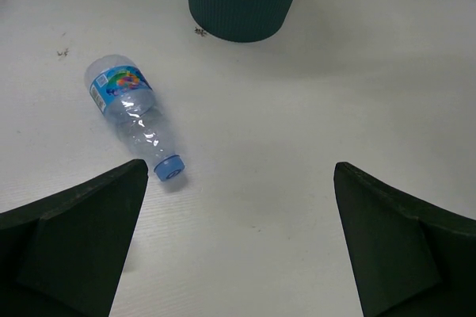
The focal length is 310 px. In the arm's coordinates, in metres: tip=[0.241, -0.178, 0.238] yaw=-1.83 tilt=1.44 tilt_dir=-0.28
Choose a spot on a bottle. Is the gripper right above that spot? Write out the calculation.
Bottle: at (123, 97)
Where the gripper would land: (207, 253)
Offset right in the image ≈ -0.109 m
Offset up in the image ≈ 0.150 m
Image right, in the arm's axes = (cos(yaw), sin(yaw)) = (cos(-1.83), sin(-1.83)) = (-0.256, -0.967)
Image up, in the arm's axes = (-sin(yaw), cos(yaw)) = (0.967, -0.256)
Move = offset right × image right + offset up × image up = -0.109 × (-0.256, -0.967) + 0.150 × (0.967, -0.256) = (0.173, 0.067) m
New position = tip + move = (0.241, -0.178) + (0.173, 0.067) = (0.414, -0.111) m
Distance to move = √(0.173² + 0.067²) = 0.186 m
Lined up (within 0.02 m)? 0.186 ≥ 0.02, so no
